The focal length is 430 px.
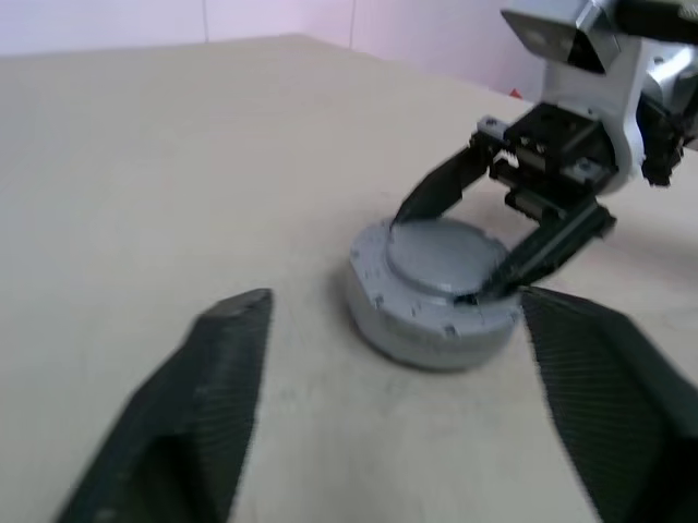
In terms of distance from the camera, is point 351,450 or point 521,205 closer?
point 351,450

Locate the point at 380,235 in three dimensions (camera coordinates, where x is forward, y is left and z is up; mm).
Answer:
(235, -16, 16)

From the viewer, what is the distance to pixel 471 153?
243 mm

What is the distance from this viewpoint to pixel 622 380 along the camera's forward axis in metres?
0.07

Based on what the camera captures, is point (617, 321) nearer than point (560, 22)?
Yes

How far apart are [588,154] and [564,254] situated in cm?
5.2

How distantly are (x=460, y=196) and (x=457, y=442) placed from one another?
0.443 feet

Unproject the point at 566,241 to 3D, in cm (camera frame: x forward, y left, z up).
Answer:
(19.6, -9.9, 1.1)

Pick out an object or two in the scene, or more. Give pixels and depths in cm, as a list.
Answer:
- motor housing (431, 326): 18.6 cm

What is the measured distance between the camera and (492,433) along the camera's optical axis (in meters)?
0.19

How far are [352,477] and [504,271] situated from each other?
0.358 feet

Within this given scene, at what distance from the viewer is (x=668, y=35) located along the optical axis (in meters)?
0.15

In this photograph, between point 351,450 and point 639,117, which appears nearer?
point 351,450

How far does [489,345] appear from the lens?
0.642 feet

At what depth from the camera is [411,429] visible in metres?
0.18

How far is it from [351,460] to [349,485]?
0.41 inches

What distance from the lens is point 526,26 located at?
0.17 meters

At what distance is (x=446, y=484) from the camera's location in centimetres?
16.7
